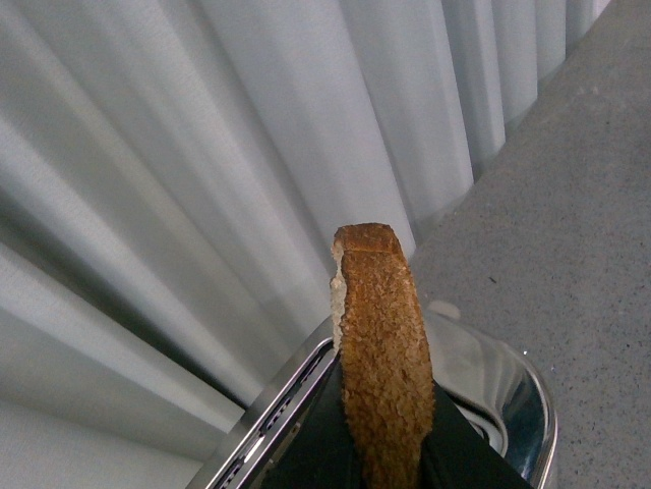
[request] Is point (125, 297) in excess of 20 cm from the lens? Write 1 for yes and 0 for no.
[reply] 1
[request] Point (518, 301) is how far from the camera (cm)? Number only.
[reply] 44.2
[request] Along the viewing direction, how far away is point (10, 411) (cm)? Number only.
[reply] 25.3
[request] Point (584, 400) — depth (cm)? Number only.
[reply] 35.2
